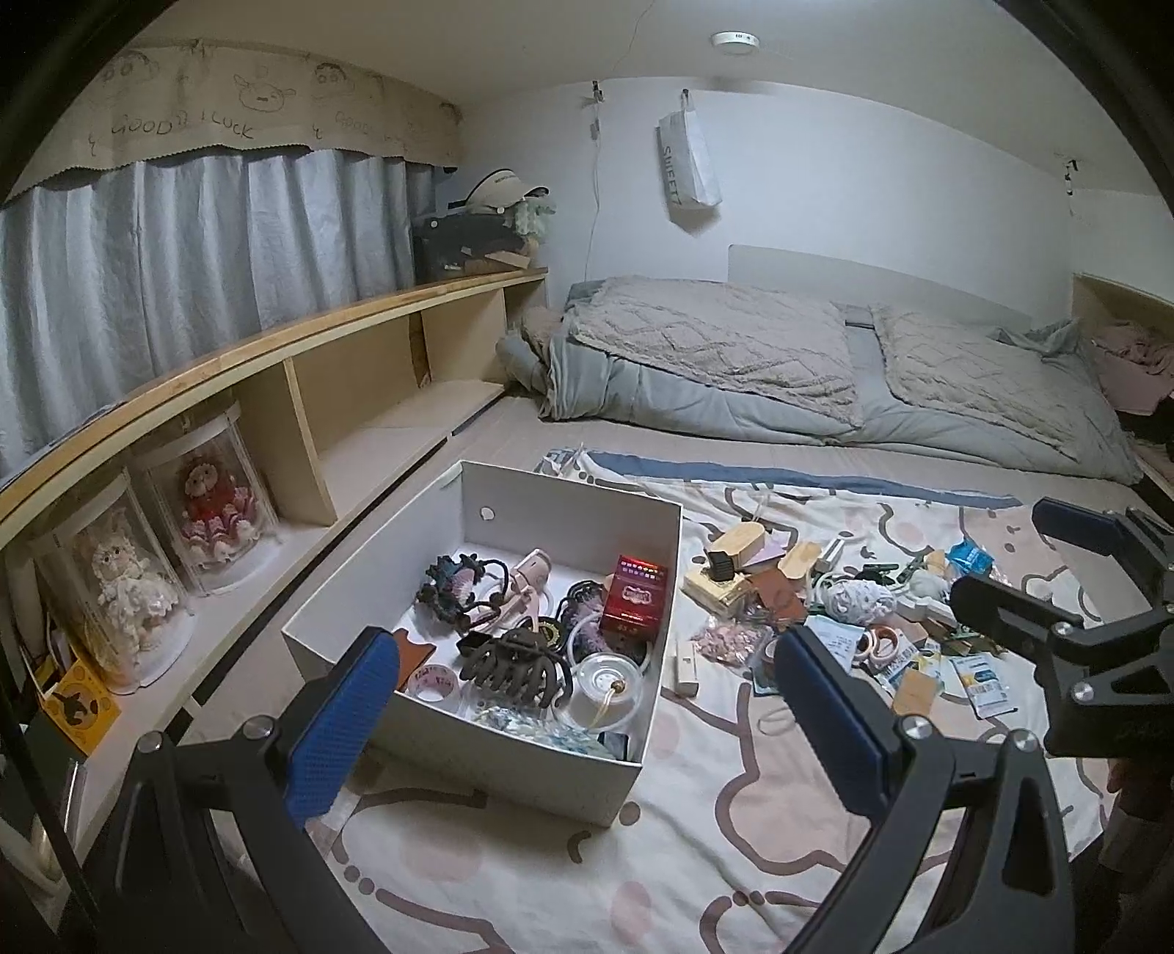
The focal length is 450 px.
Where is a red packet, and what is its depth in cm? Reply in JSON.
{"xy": [634, 601], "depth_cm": 43.1}
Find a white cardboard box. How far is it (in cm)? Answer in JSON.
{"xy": [624, 789], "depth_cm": 23.1}
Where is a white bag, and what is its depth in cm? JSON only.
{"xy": [686, 158], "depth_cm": 92.2}
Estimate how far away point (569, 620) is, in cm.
45.7
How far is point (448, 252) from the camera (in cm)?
109.8
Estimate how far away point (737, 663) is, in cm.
40.9
